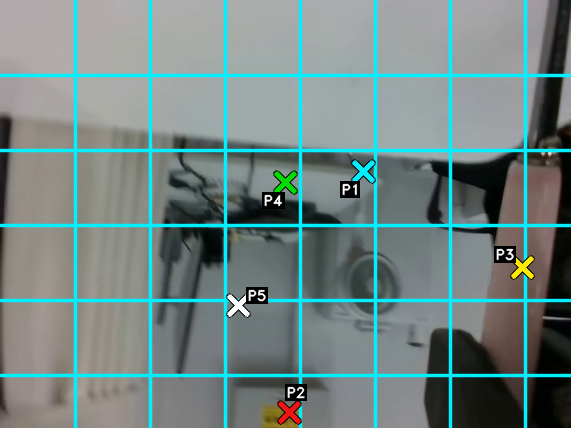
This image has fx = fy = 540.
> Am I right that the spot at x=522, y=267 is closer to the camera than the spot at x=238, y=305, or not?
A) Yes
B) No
A
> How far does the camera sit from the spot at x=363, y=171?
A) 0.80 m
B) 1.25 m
B
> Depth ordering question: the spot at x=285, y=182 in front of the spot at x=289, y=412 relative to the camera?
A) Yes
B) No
A
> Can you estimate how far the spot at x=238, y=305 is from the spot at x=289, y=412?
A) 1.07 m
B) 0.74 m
B
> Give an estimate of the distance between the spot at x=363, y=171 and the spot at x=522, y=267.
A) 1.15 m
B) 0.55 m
A
